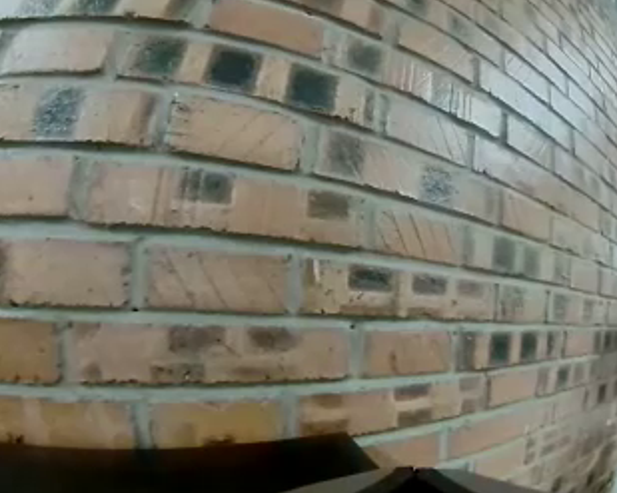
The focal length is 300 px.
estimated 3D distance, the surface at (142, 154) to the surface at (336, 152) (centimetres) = 16.2
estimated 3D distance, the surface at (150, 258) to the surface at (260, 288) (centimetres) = 8.9
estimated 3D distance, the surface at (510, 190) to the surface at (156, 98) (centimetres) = 39.8
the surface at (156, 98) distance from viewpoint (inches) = 9.9
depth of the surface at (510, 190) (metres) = 0.340
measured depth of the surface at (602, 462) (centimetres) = 37.7
